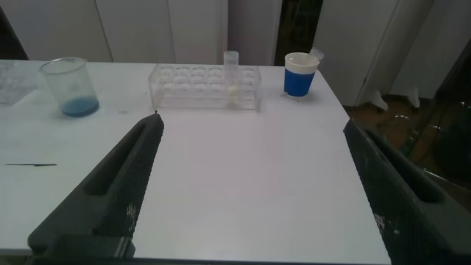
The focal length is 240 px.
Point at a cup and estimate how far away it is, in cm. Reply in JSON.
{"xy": [302, 62], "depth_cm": 56.8}
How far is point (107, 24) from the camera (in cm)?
133.3
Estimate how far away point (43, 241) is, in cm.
6.1
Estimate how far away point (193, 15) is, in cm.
115.7
